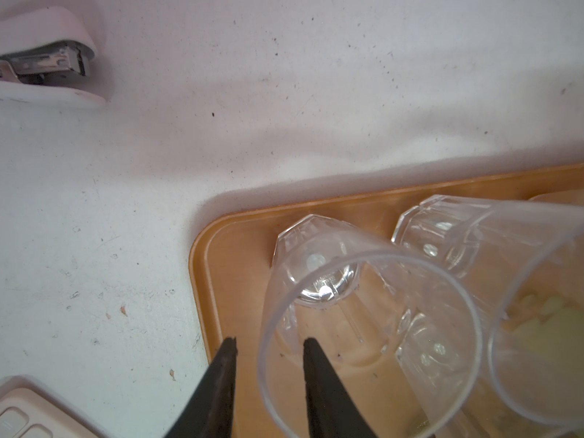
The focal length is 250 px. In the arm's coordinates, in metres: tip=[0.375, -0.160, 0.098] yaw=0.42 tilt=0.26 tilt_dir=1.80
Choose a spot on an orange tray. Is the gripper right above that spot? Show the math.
Orange tray: pixel (234, 245)
Where the gripper would land: (260, 267)
Error right in the picture ≈ -0.018 m
Error up in the picture ≈ 0.017 m
Picture right, in the arm's axes = (cos(yaw), sin(yaw)) = (cos(0.42), sin(0.42)) = (0.913, 0.408)
Picture up, in the arm's axes = (-sin(yaw), cos(yaw)) = (-0.408, 0.913)
Move = error right · picture right + error up · picture up = -0.018 · (0.913, 0.408) + 0.017 · (-0.408, 0.913) = (-0.023, 0.008) m
Goal = tip + move = (0.375, -0.160) + (-0.023, 0.008) = (0.352, -0.152) m
Length of the move = √((-0.023)² + 0.008²) = 0.024 m
Lined up (within 0.02 m)? 0.024 ≥ 0.02, so no
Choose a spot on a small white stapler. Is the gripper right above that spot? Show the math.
Small white stapler: pixel (30, 53)
Where the gripper would land: (260, 267)
Error right in the picture ≈ -0.115 m
Error up in the picture ≈ 0.119 m
Picture right, in the arm's axes = (cos(yaw), sin(yaw)) = (cos(0.42), sin(0.42)) = (0.913, 0.408)
Picture up, in the arm's axes = (-sin(yaw), cos(yaw)) = (-0.408, 0.913)
Move = error right · picture right + error up · picture up = -0.115 · (0.913, 0.408) + 0.119 · (-0.408, 0.913) = (-0.154, 0.062) m
Goal = tip + move = (0.375, -0.160) + (-0.154, 0.062) = (0.221, -0.098) m
Length of the move = √((-0.154)² + 0.062²) = 0.166 m
Lined up (within 0.02 m)? 0.166 ≥ 0.02, so no
